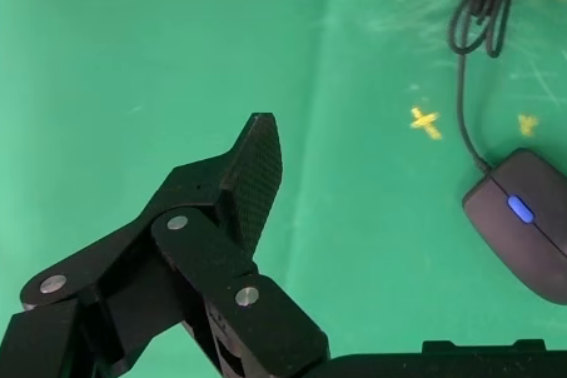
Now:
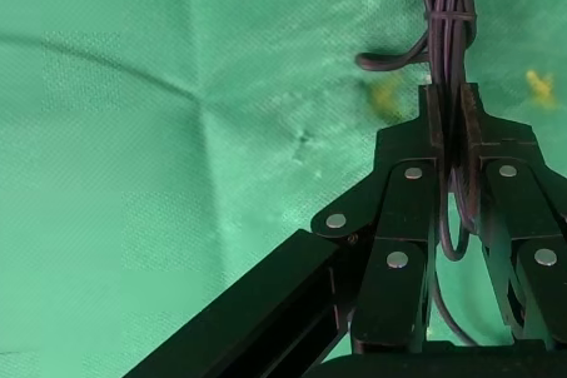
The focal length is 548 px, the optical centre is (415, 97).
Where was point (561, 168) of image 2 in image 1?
[558, 43]
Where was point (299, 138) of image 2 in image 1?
out of view
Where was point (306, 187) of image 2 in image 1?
[390, 5]
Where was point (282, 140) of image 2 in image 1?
out of view
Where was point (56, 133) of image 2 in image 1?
out of view
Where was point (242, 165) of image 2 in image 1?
out of view
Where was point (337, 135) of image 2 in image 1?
out of view
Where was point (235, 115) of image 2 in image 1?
out of view
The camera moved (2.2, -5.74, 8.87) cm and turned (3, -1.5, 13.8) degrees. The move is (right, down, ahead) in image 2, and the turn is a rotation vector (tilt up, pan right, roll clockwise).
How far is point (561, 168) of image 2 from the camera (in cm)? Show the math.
In image 1: (558, 43)
Lens distortion: small
Corrected for the turn = (558, 43) rotated by (-3, 1.5, -13.8) degrees = (559, 37)
Parallax in y = 37 - 168 = -131 px
Pixels from centre = 37 - 97 = -60 px
Depth = (focal length · move down - pixels from centre · move ahead) / parallax = (548 · (-5.74) - (-60) · 8.87) / (-131) = (-3145.52 - (-532.2)) / (-131) = -2613.32 / (-131) = 19.9 cm
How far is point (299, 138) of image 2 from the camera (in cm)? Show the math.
In image 1: out of view, so can't triangulate
Depth by eye ≈ 17.9 cm
